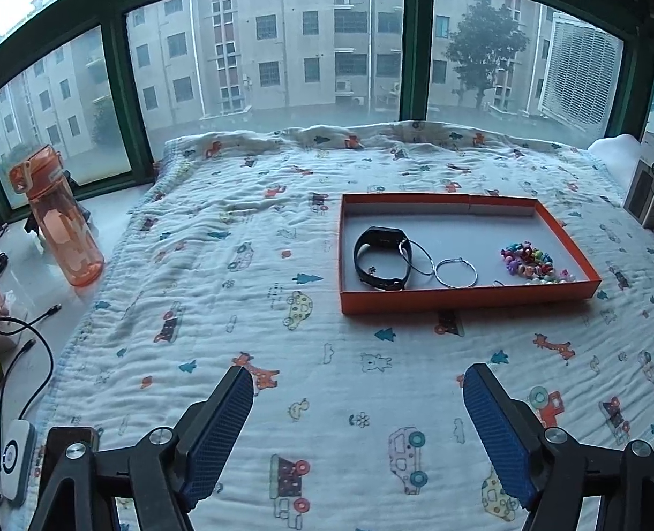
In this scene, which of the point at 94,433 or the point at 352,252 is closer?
the point at 94,433

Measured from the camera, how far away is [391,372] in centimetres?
26.5

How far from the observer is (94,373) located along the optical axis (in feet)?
0.91

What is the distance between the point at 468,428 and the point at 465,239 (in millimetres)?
251

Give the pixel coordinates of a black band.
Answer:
[381,266]

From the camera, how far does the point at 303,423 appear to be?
9.28 inches

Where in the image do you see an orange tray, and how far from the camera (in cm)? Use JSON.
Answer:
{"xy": [463, 301], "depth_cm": 30.0}

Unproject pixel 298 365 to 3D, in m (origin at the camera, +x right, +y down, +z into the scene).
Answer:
(-0.026, 0.087, 0.278)

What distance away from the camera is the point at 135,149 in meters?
0.61

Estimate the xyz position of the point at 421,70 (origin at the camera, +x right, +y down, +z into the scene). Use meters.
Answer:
(0.179, -0.394, 0.556)

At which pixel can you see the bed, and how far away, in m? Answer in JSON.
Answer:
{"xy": [302, 421], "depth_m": 0.237}

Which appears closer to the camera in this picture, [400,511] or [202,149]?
[400,511]

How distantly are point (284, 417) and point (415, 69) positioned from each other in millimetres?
632

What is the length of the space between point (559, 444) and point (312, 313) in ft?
0.90

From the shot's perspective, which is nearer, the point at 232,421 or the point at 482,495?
the point at 232,421

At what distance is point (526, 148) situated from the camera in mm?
628

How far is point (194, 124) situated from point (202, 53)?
0.16m

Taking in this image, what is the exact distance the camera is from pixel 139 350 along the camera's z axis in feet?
0.98

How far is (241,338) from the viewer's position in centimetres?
30.4

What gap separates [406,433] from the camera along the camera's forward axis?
22.1 centimetres
